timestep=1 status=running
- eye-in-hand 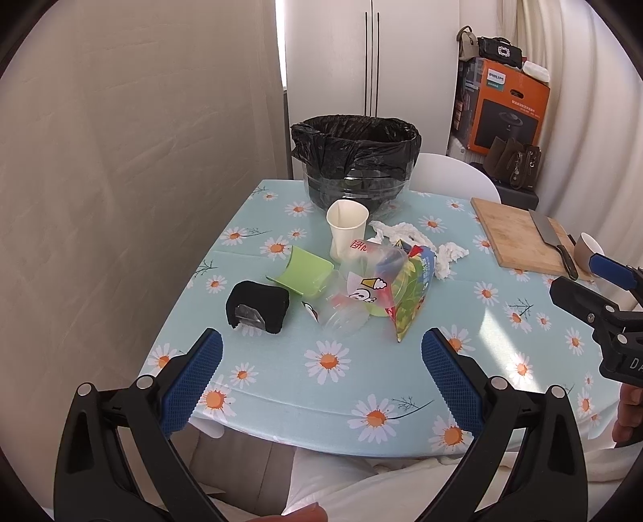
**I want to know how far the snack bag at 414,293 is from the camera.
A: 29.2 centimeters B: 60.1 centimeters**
A

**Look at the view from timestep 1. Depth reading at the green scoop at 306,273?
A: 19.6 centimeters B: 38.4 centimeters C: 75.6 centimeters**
B

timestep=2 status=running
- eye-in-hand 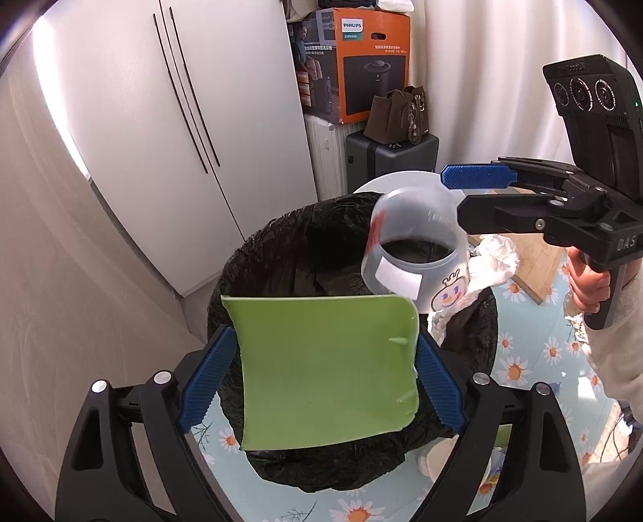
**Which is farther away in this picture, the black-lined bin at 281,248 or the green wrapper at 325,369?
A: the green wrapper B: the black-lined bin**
B

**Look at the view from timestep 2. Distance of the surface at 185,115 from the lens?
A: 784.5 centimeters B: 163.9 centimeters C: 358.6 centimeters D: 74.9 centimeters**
D

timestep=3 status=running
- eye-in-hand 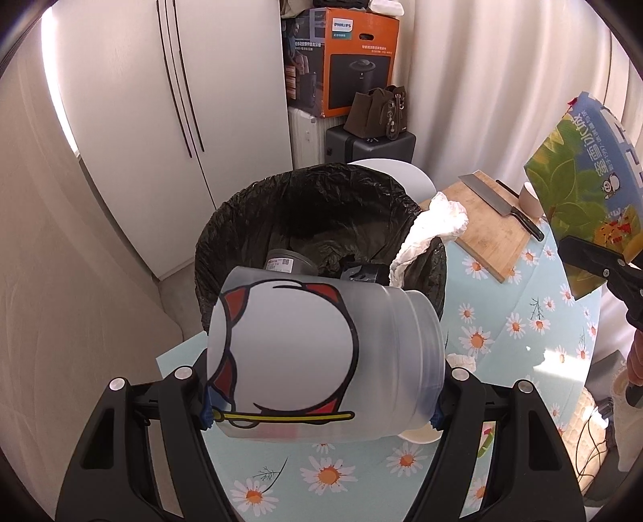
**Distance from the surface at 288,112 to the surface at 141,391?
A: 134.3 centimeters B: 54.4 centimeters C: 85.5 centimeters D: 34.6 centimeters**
A

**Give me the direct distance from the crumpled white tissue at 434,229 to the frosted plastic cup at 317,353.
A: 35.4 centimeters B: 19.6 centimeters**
B

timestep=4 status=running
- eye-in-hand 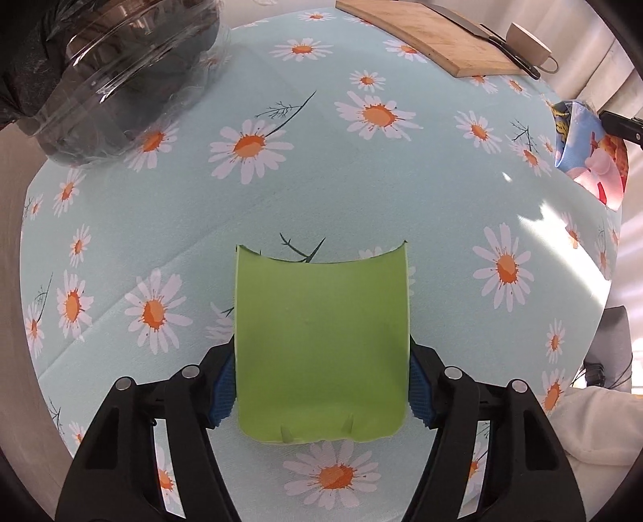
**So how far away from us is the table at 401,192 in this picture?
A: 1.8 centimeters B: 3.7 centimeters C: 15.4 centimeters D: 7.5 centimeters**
C

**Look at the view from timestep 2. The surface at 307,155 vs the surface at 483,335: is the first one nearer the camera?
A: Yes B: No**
B

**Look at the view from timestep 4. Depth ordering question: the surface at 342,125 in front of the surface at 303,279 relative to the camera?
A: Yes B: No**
B

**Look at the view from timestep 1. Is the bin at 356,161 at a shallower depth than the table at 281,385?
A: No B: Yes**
A

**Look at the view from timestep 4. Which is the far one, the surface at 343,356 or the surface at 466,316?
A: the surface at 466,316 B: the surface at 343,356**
A

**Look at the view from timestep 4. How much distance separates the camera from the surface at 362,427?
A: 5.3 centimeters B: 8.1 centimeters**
B

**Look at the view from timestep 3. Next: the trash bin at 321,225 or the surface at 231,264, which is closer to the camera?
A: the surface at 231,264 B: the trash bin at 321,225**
A

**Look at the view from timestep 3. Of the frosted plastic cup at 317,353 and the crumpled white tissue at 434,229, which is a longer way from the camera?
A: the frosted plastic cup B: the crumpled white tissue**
B

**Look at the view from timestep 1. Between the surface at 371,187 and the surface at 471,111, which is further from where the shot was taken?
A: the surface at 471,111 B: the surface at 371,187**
A

